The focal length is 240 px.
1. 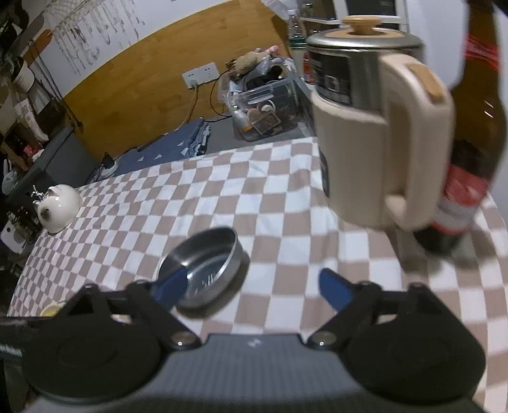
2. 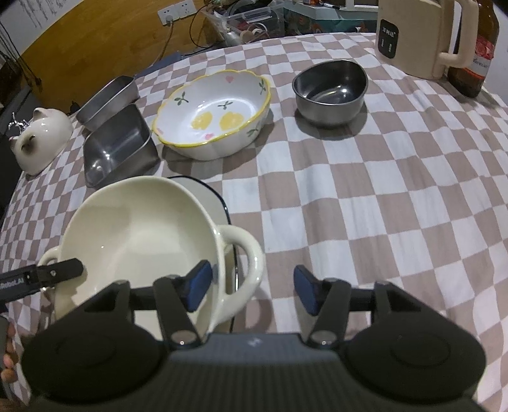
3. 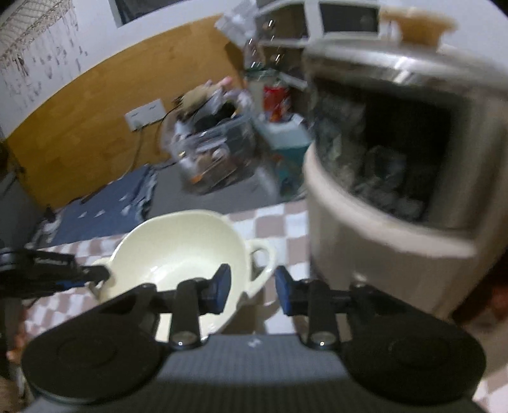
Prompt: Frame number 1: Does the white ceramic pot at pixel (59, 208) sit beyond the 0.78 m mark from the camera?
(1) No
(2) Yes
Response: (1)

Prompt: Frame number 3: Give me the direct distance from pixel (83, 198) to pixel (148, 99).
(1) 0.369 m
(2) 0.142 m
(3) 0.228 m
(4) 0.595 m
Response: (4)

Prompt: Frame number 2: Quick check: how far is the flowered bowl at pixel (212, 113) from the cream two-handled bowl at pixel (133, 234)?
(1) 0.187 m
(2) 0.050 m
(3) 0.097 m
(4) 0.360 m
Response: (1)

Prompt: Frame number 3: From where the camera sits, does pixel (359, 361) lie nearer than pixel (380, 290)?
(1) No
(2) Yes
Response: (2)

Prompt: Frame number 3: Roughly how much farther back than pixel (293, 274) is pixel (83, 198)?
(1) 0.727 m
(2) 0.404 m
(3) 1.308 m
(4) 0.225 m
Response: (1)

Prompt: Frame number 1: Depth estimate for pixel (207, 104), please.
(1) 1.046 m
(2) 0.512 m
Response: (1)

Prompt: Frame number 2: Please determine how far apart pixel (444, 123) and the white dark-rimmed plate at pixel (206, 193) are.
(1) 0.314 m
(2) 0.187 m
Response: (1)

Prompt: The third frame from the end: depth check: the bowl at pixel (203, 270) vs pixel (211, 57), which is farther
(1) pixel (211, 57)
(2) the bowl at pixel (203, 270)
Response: (1)

